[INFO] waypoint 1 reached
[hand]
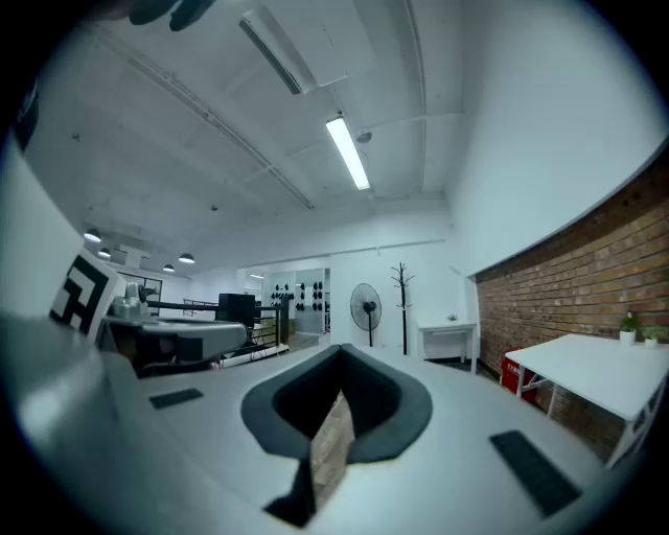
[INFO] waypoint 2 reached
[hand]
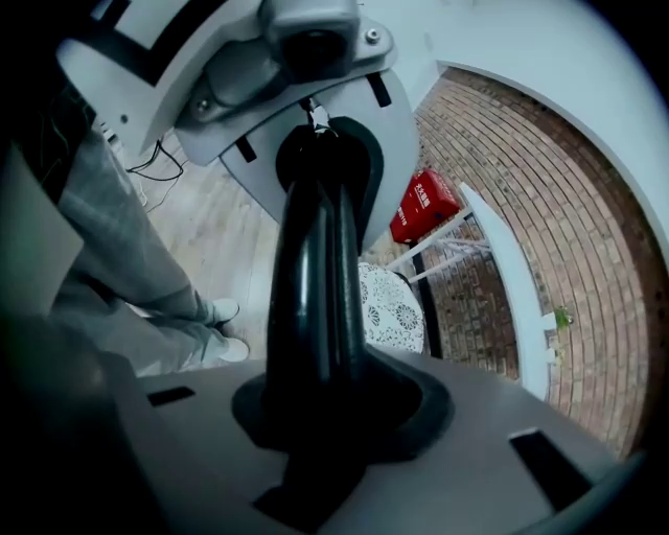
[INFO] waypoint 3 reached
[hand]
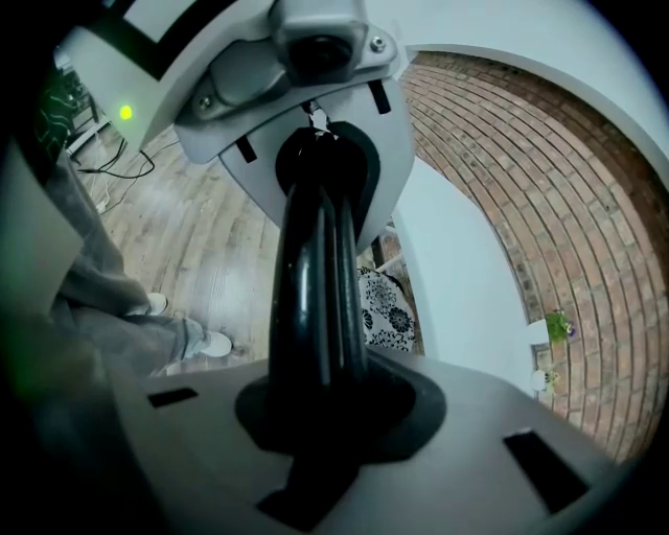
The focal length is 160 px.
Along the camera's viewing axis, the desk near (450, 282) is 0.15m out.
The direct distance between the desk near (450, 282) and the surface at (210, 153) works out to 0.23m.
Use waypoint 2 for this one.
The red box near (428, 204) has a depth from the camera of 0.94m.
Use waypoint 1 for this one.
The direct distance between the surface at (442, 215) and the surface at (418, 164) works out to 1.02m.
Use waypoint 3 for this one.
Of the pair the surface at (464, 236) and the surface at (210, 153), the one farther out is the surface at (464, 236).
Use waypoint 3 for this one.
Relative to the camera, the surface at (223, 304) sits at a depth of 0.64m.
